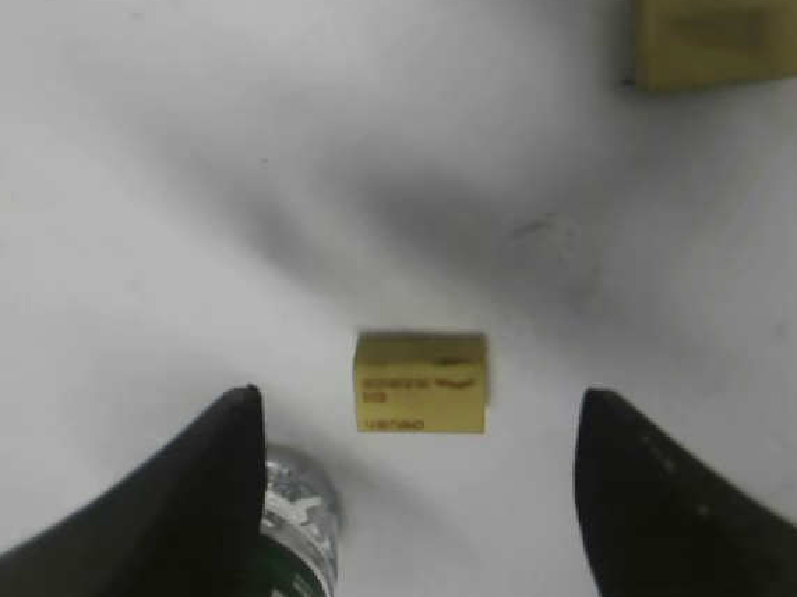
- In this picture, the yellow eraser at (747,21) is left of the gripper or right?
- right
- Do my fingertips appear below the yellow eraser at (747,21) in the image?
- Yes.
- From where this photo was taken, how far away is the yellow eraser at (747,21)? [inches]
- That's 5 inches.
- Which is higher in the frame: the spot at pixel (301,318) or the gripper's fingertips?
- In the frame, the spot at pixel (301,318) appears higher than the gripper's fingertips.
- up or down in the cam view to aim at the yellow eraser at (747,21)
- Move the hand up.
